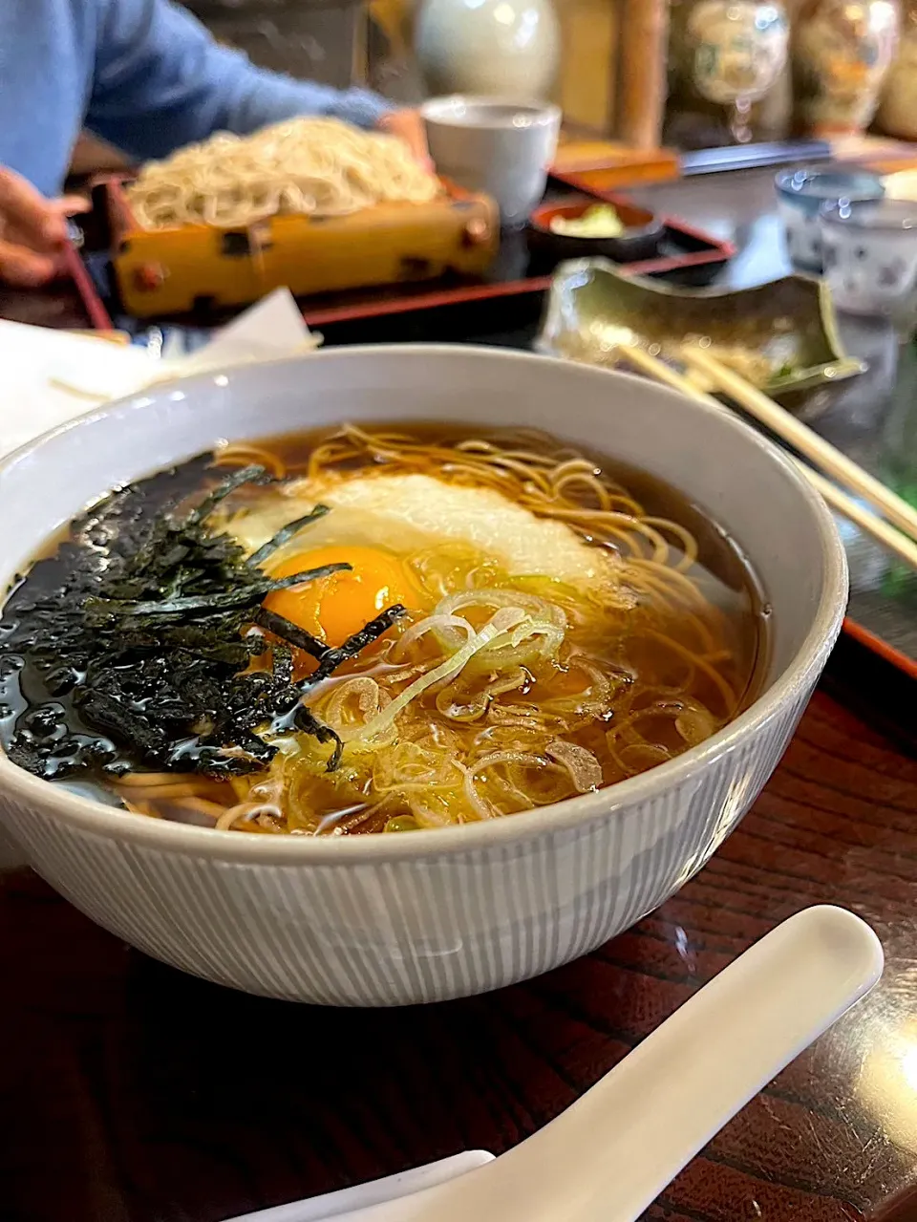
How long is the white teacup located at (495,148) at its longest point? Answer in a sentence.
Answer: I make the white teacup located at (495,148) about 8.2cm.
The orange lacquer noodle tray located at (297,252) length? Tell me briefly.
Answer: Somewhere around 19.4cm.
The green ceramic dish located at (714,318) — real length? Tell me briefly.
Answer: Roughly 15.4cm.
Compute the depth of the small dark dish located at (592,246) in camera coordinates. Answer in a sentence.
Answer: It's roughly 85.2cm from the lens.
